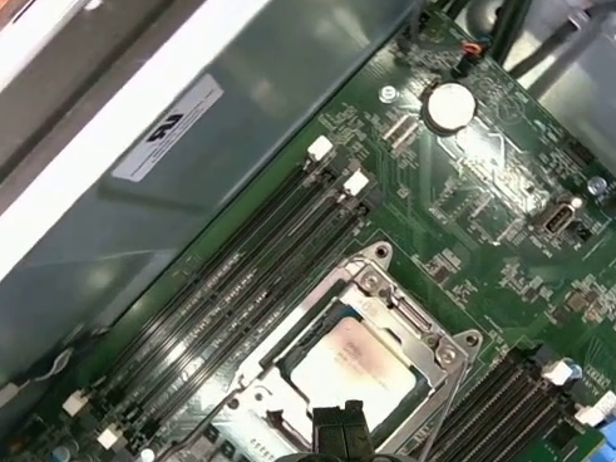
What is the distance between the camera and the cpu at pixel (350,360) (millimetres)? 211 mm
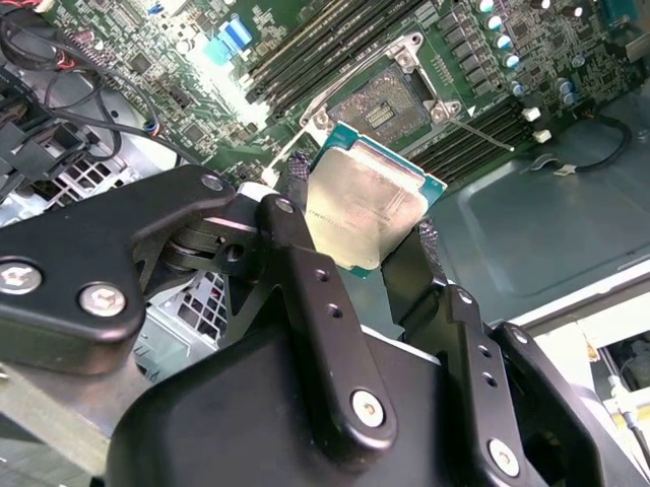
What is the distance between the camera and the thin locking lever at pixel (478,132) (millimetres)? 301 mm
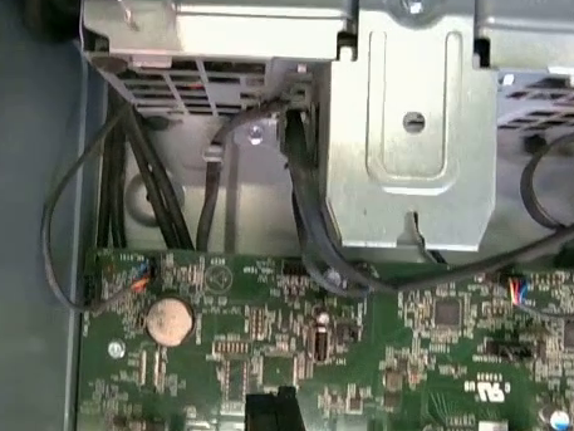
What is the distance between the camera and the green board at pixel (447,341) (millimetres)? 228 mm
